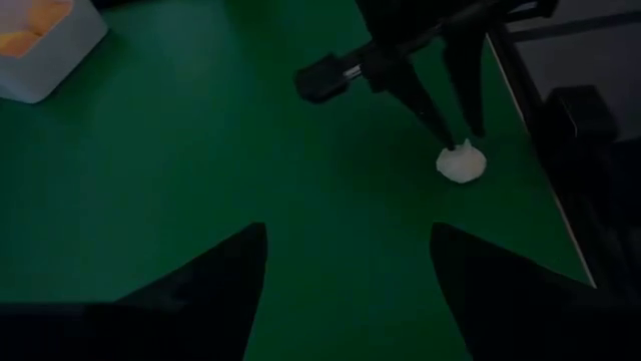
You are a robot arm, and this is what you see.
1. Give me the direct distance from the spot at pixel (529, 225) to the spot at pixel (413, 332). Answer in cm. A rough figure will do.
Approximately 12 cm
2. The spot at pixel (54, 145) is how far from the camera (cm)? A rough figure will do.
Approximately 41 cm
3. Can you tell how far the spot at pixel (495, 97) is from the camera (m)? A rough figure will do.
Approximately 0.31 m
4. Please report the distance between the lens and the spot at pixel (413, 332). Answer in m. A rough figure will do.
Approximately 0.23 m
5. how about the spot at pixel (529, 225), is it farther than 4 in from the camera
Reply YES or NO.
YES
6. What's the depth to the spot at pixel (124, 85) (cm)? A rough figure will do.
Approximately 45 cm
